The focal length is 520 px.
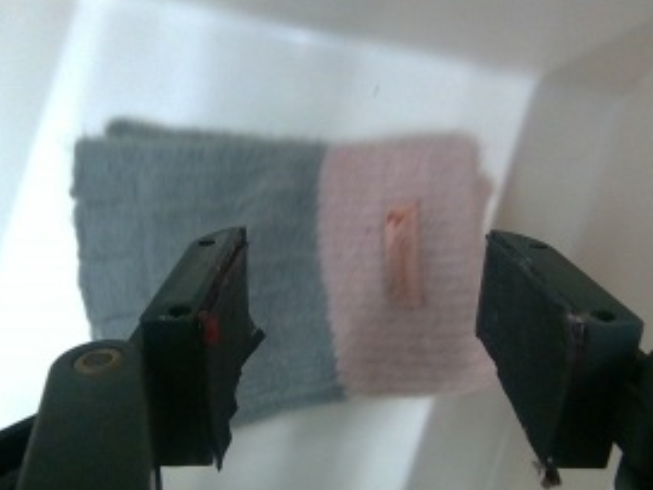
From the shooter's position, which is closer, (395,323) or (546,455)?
(546,455)

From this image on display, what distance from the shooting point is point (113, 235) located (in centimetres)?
19.6

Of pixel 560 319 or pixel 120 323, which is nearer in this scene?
pixel 560 319

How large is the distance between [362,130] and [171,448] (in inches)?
5.89

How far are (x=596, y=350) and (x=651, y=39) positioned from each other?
6.32 inches

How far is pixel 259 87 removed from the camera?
21.1cm

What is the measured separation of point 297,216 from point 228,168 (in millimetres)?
32

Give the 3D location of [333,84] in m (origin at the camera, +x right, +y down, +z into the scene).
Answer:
(0.003, -0.063, 0.206)

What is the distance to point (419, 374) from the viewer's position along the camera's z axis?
0.561ft

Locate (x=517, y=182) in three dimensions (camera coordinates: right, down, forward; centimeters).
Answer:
(7.0, -2.3, 19.1)

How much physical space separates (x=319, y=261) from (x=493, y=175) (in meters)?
0.073

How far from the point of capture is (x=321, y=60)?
0.681 feet

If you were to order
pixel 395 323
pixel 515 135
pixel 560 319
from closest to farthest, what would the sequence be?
1. pixel 560 319
2. pixel 395 323
3. pixel 515 135

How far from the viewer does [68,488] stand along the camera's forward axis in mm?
49

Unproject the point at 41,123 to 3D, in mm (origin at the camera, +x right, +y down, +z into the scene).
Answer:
(-127, -54, 229)

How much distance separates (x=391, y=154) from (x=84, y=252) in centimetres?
12.3

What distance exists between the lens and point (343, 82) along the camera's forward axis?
0.205 meters

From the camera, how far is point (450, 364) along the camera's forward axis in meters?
0.169

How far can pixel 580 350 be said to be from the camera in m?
0.074

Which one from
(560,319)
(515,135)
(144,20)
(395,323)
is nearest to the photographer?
(560,319)

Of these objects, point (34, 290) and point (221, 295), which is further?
point (34, 290)

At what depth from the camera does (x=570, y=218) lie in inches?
7.36

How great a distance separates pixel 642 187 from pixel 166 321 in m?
0.176
